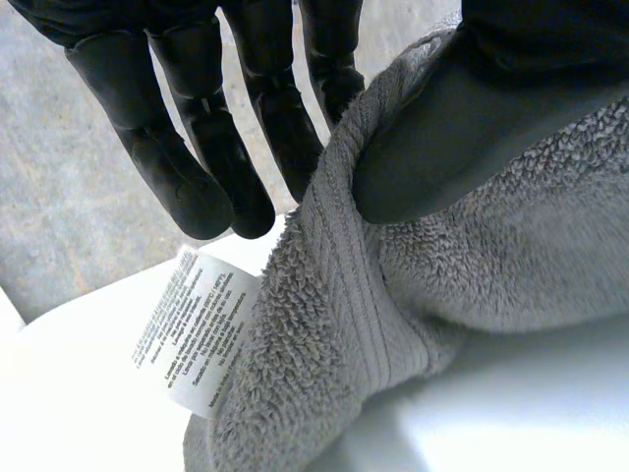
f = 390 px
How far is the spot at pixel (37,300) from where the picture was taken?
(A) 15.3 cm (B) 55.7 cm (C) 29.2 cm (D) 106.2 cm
B
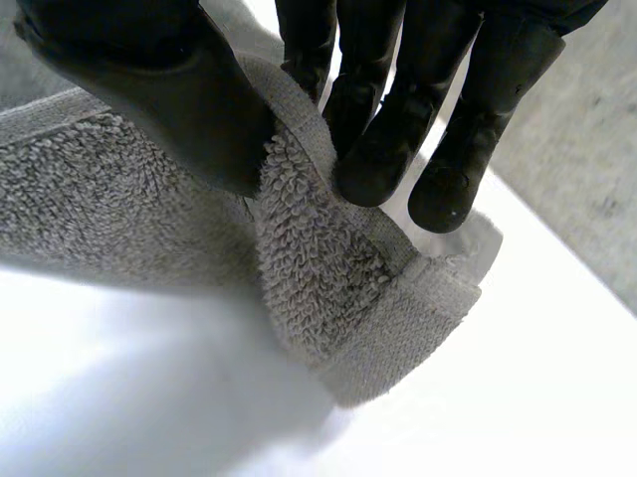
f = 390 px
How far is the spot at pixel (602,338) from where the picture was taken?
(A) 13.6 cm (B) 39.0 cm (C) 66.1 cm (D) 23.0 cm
B
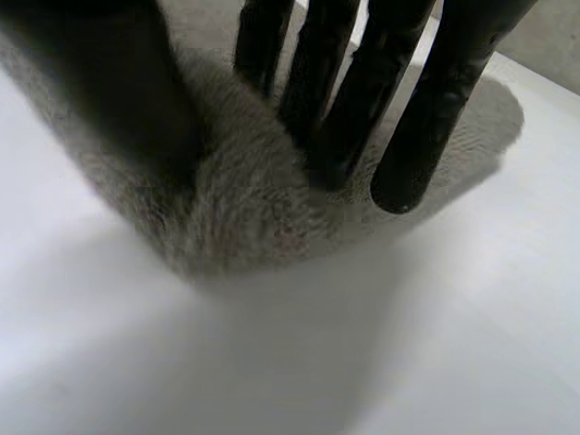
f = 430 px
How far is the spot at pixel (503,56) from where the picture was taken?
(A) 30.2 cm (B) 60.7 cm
B
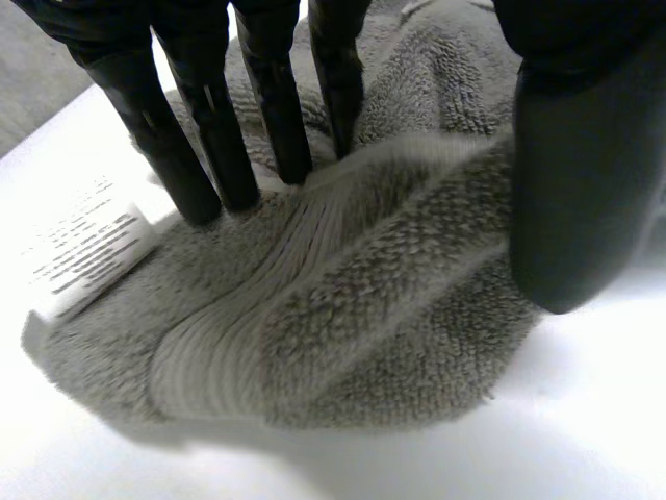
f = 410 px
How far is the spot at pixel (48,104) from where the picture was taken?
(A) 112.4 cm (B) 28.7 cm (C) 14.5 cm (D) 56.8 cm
D
